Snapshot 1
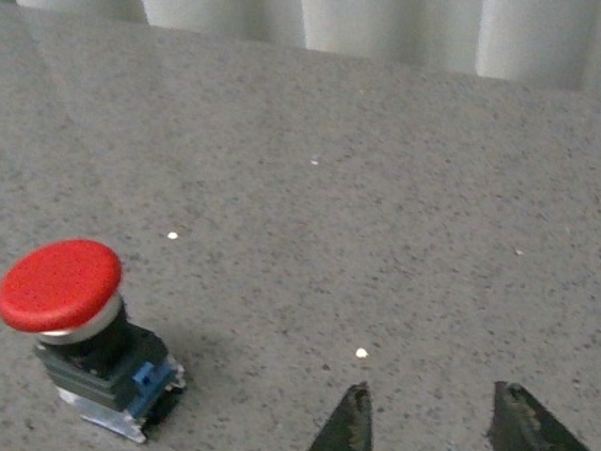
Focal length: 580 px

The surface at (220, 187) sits 35.3 cm from the camera.
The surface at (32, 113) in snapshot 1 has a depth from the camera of 44.1 cm.
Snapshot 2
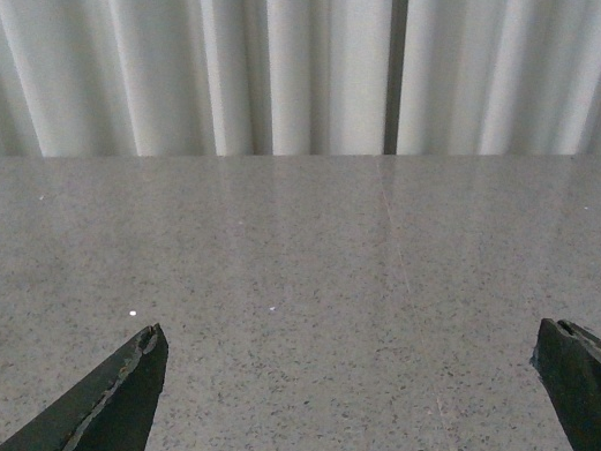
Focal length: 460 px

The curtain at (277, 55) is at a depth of 60.9 cm.
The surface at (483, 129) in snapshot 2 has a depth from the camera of 65.3 cm.
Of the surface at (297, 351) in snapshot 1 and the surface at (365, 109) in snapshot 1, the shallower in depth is the surface at (297, 351) in snapshot 1.
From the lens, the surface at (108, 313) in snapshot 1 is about 19.2 cm away.
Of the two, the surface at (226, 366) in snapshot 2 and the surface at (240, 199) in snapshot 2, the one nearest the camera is the surface at (226, 366) in snapshot 2.
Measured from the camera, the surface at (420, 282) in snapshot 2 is 38.2 cm away.
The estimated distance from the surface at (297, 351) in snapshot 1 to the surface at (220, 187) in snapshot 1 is 13.4 cm.
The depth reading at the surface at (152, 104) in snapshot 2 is 65.2 cm.
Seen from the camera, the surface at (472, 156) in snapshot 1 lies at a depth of 35.1 cm.
